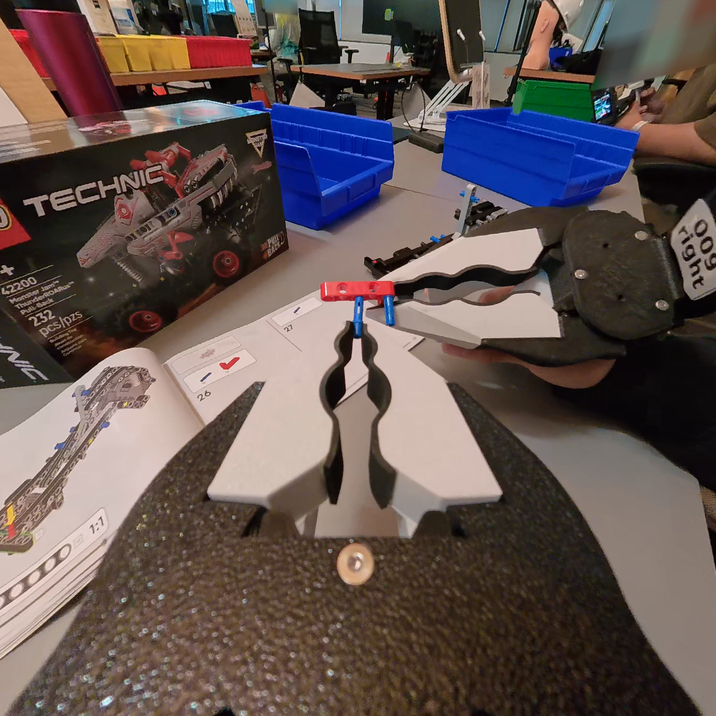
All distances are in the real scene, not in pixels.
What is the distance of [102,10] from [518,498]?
8.001 feet

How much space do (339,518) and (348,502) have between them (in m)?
0.011

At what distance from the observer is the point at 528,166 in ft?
1.702

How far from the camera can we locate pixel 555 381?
20.7 cm

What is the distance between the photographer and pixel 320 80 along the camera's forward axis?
284.2cm

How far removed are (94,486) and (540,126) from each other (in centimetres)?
92.5

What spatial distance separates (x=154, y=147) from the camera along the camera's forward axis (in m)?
0.219

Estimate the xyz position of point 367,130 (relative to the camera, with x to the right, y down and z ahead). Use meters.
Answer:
(0.016, -0.376, 0.497)

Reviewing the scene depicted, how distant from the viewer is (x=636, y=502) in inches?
7.44

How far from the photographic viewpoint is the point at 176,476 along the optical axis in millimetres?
68

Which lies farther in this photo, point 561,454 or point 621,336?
point 561,454

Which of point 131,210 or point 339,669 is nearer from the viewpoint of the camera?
point 339,669

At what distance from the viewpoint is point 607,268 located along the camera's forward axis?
159 mm

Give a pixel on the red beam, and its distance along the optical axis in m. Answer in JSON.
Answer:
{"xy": [356, 290], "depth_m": 0.154}

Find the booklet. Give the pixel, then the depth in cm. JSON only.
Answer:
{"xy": [116, 407], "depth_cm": 19.1}

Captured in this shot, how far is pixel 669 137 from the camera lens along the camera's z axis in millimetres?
682

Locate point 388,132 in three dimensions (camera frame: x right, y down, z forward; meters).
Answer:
(0.048, -0.362, 0.482)

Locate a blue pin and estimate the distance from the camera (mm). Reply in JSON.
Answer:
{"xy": [358, 314], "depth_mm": 147}

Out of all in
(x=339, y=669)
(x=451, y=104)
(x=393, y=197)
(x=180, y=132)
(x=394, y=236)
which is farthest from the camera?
(x=451, y=104)

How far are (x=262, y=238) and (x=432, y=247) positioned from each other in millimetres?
196
